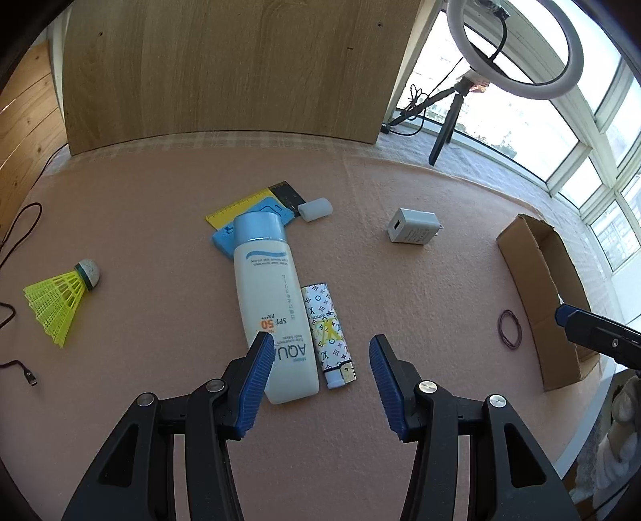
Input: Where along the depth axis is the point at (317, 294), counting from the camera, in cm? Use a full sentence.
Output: The point at (317, 294) is at a depth of 19.3 centimeters.
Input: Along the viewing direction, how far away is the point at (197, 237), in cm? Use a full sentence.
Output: From the lens, the point at (197, 237) is about 20.5 centimeters away.
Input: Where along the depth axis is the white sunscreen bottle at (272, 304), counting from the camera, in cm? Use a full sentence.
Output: Measured from the camera, the white sunscreen bottle at (272, 304) is 16.2 centimeters away.
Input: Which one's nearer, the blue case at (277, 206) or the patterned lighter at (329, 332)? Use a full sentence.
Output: Comparing the blue case at (277, 206) and the patterned lighter at (329, 332), the smaller distance from the camera belongs to the patterned lighter.
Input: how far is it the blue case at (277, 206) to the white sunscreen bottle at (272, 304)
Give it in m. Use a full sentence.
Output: The direct distance between the blue case at (277, 206) and the white sunscreen bottle at (272, 304) works out to 0.115 meters.
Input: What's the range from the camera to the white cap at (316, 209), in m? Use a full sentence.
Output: The camera is separated from the white cap at (316, 209) by 0.240 meters.
